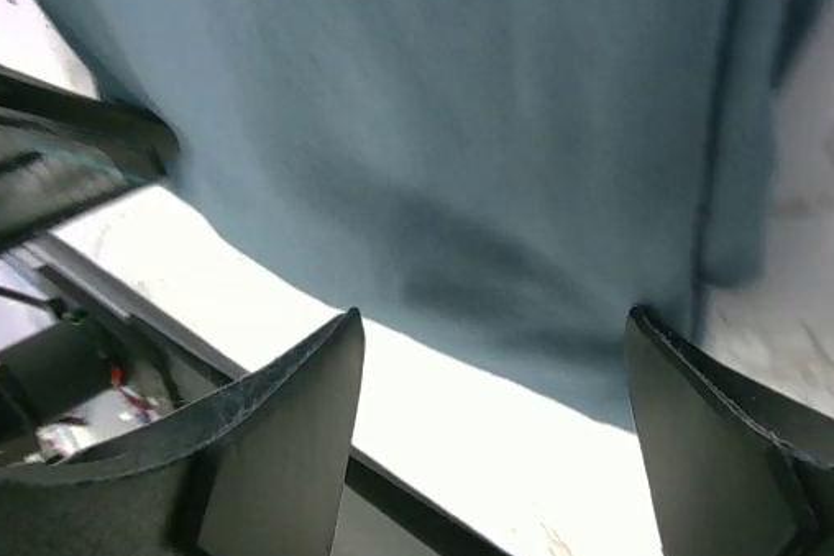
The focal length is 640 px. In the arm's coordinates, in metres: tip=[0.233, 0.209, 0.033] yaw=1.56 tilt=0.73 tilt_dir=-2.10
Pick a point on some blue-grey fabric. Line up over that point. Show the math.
Blue-grey fabric: pixel (463, 79)
Spot straight below the gripper: (550, 285)
Gap right in the picture ~ -0.025 m
Gap up in the picture ~ 0.050 m
Picture right, in the arm's axes = (cos(yaw), sin(yaw)) = (cos(1.56), sin(1.56)) = (0.011, 1.000)
Picture up, in the arm's axes = (-sin(yaw), cos(yaw)) = (-1.000, 0.011)
Move = gap right * picture right + gap up * picture up = -0.025 * (0.011, 1.000) + 0.050 * (-1.000, 0.011) = (-0.050, -0.024) m
New position = tip + move = (0.233, 0.209) + (-0.050, -0.024) = (0.183, 0.185) m
Length of the move = sqrt((-0.050)**2 + (-0.024)**2) = 0.055 m
Lined up to begin with (within 0.02 m)? 0.055 >= 0.02, so no
